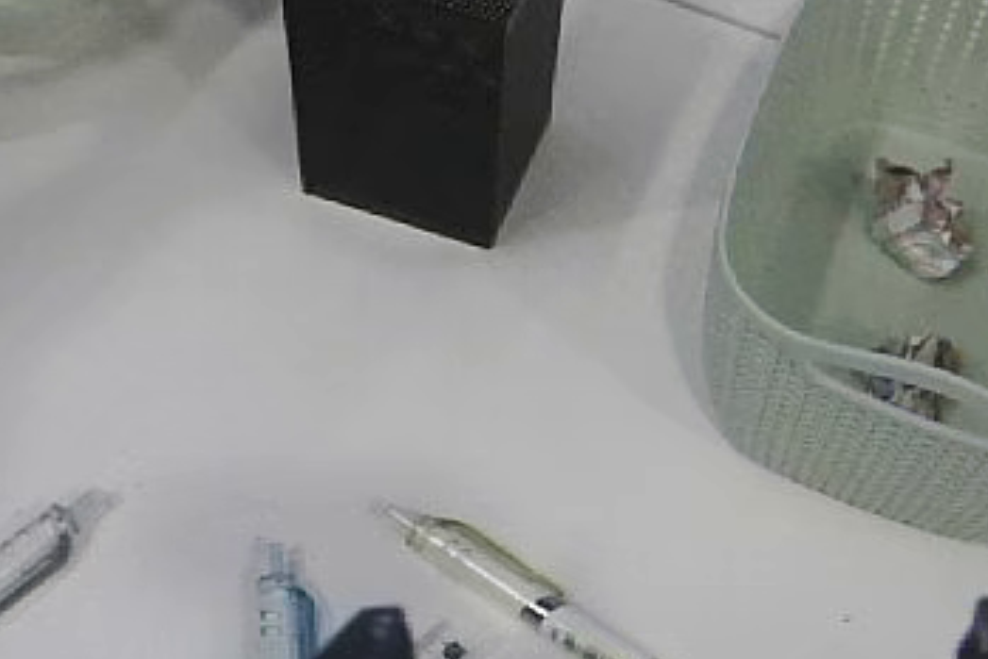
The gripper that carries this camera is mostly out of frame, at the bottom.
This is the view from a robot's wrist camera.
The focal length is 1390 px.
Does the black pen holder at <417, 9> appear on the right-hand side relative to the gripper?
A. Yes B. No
B
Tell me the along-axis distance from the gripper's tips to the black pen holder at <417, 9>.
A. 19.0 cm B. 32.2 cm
B
